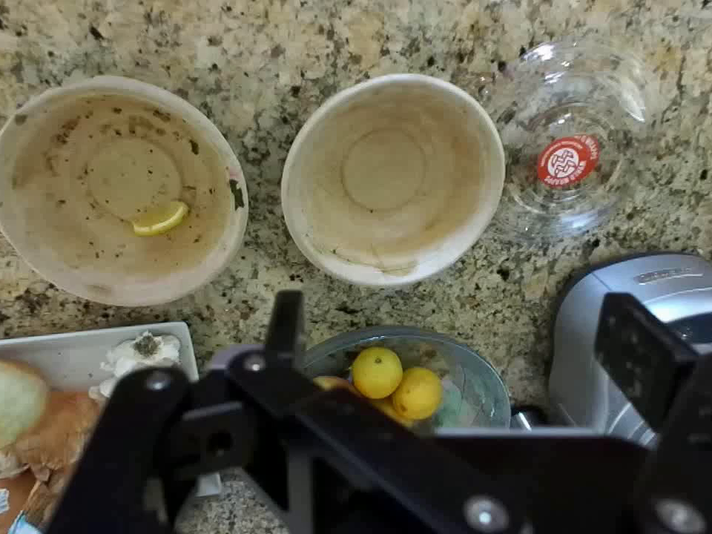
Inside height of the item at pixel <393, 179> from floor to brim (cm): 6
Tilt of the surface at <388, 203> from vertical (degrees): 88
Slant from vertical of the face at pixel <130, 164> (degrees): 88
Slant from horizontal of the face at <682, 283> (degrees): 87
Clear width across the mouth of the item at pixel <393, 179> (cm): 19
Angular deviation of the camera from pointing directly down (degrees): 31
